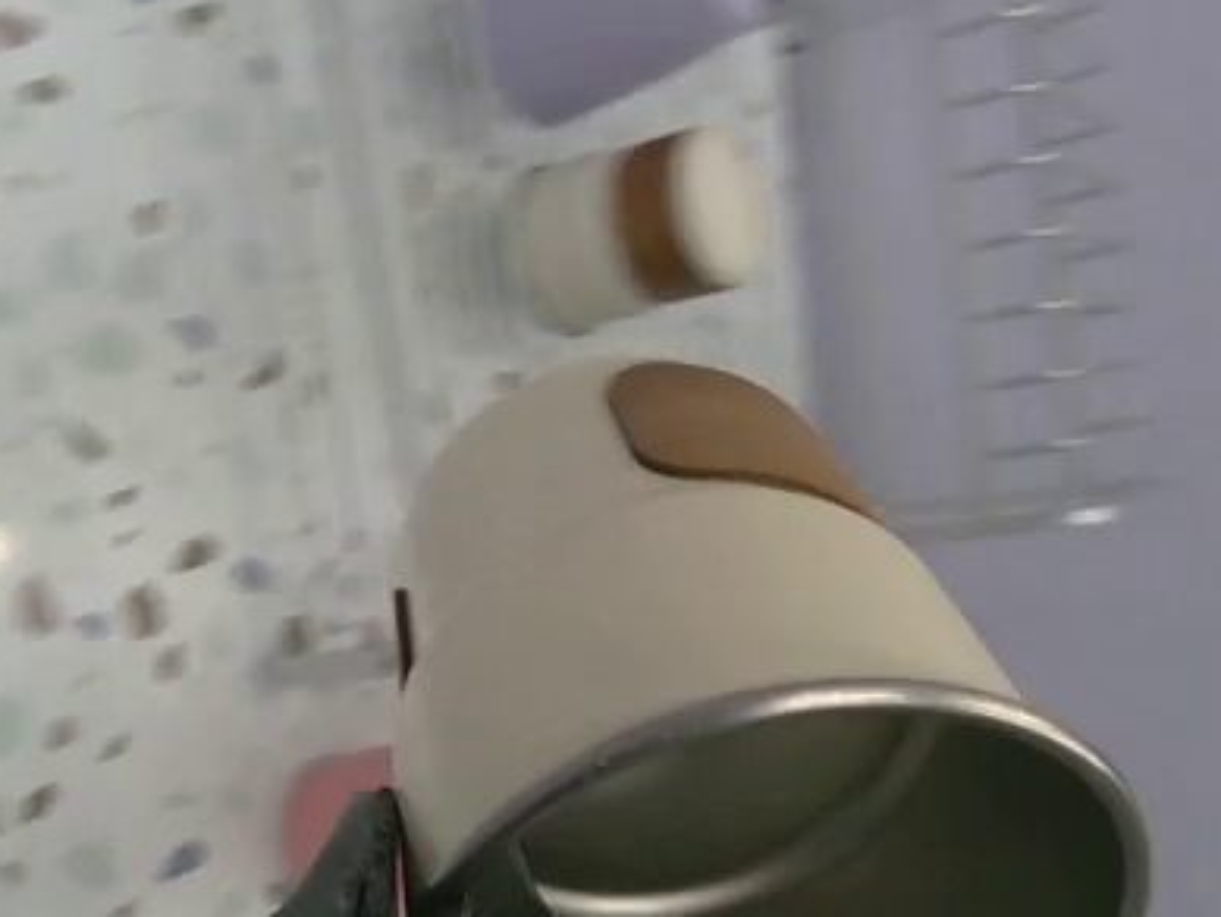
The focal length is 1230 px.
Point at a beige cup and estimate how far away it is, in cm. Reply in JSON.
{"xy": [695, 686], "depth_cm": 10.8}
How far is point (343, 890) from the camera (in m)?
0.107
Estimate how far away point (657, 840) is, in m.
0.166
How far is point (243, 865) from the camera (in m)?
0.451
